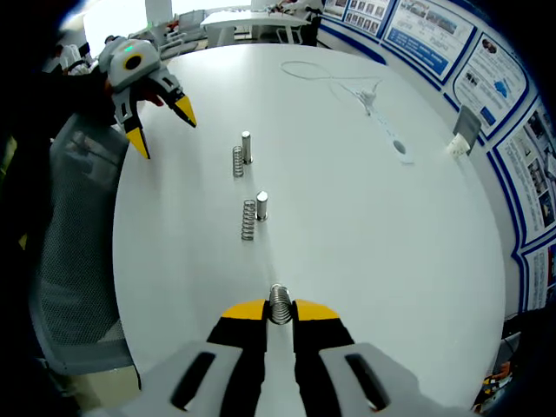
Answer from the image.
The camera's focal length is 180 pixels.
Operator: Estimate depth: the spot at pixel (230,157). Roughly is fine.
Robot: 0.27 metres
Operator: Not the pixel distance, the real one: how far is the spot at pixel (262,261) from the spot at pixel (373,314)? Roughly is fine.
Robot: 0.17 metres
Operator: Quick one: depth of the spot at pixel (356,95)? Roughly is fine.
Robot: 0.41 metres
Operator: What is the Euclidean distance between the spot at pixel (230,157) and the spot at pixel (356,95)? Roughly is fine.
Robot: 0.40 metres
